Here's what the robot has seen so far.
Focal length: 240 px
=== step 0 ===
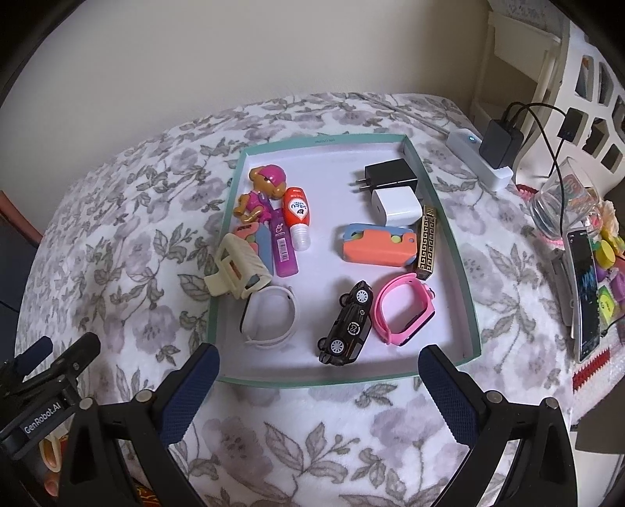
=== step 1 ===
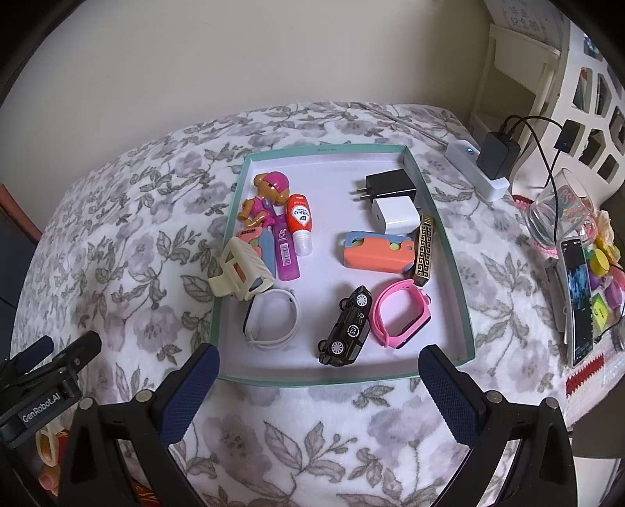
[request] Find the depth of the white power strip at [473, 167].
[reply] ~0.277 meters
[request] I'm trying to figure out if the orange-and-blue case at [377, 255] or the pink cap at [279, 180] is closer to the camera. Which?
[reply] the orange-and-blue case
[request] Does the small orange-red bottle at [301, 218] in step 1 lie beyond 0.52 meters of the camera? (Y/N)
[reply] N
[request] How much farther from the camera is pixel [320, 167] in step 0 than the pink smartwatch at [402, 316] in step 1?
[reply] 0.079 meters
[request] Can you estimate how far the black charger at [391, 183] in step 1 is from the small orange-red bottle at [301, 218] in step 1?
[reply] ~0.113 meters
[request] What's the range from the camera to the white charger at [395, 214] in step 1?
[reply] ~0.235 meters
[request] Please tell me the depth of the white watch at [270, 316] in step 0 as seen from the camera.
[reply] ~0.218 meters
